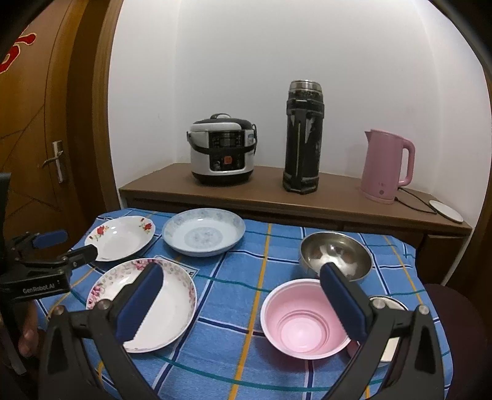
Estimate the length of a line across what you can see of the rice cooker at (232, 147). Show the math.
Real span ≈ 20.5 cm
Opposite edges: (190, 152), (256, 145)
Apparent span = √((256 − 190)² + (152 − 145)²) = 66 px
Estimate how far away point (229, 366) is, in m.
0.16
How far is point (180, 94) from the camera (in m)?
0.76
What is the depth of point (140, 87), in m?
0.55
